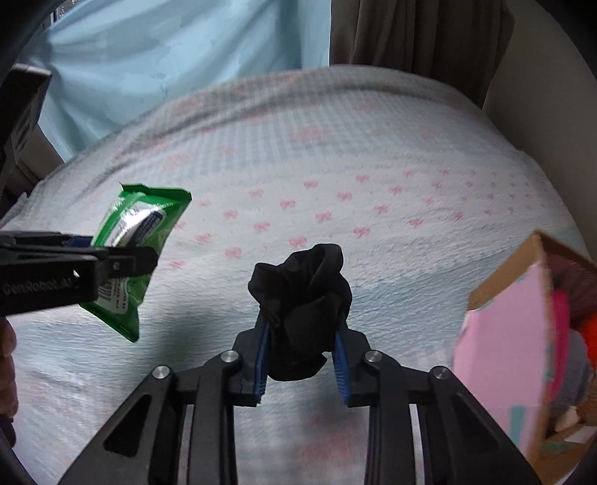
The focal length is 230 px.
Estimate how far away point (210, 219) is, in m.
0.22
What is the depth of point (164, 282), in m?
0.18
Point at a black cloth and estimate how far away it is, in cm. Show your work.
Pixel: (303, 295)
Edges: (268, 321), (351, 302)
Size in the image = sqrt((351 - 268)**2 + (321 - 302)**2) = 85 px
Physical size ~ 4.0 cm
Depth = focal length * physical size / size in the image = 230 * 4.0 / 85 = 10.8 cm
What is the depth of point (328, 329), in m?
0.10
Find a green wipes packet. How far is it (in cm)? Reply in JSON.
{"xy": [144, 214], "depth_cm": 12.8}
